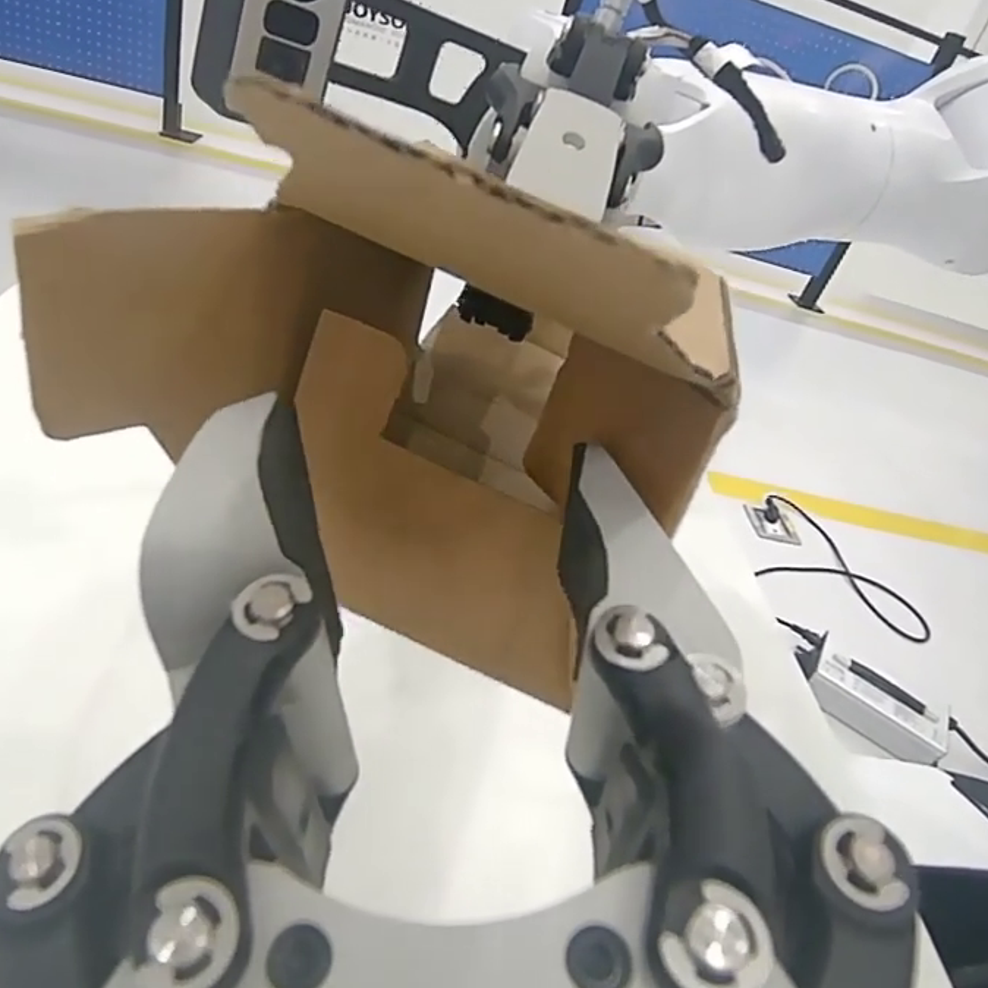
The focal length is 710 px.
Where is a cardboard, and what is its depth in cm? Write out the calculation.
Location: (159, 317)
Endpoints: (69, 214), (682, 514)
Apparent size = √((682 - 69)² + (514 - 214)²) = 682 px
Physical size ≈ 10.4 cm
Distance from the camera = focal length × physical size / apparent size = 710 × 10.4 / 682 = 10.8 cm
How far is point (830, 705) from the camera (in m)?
1.253
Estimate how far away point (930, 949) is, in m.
0.322
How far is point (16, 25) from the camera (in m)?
2.629
